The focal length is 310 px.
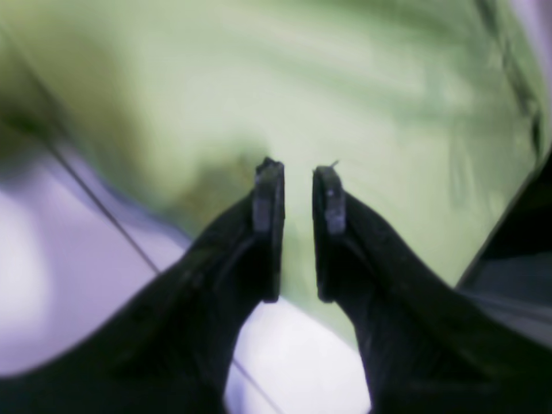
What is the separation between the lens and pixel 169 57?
140mm

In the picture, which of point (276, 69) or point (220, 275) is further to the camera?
point (276, 69)

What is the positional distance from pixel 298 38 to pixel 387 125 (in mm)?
78

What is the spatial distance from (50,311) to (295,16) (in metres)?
0.176

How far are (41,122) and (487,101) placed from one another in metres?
0.303

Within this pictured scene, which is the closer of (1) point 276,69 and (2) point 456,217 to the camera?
(1) point 276,69

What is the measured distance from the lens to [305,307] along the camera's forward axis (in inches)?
6.81

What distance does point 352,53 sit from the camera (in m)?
0.185

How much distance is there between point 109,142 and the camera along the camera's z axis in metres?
0.131

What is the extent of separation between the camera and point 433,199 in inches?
8.71

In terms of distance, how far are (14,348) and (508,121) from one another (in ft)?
1.198

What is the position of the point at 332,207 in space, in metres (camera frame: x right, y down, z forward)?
(0.016, 0.000, 0.084)

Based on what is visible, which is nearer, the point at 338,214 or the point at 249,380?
the point at 338,214

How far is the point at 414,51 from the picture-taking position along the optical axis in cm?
21.0

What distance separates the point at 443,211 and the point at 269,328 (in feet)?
0.515

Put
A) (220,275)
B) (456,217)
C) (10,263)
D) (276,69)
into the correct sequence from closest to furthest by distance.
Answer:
(220,275) → (10,263) → (276,69) → (456,217)

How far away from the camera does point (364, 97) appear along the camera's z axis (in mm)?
190

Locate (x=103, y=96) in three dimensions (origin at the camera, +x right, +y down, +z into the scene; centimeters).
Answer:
(-6.8, -4.4, 13.0)

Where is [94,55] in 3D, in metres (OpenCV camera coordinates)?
(-0.071, -0.059, 0.128)

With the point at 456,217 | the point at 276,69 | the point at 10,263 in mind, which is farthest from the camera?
the point at 456,217

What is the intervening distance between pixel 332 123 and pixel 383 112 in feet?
0.141

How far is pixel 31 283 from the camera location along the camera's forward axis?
0.119 m

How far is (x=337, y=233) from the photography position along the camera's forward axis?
0.082 m
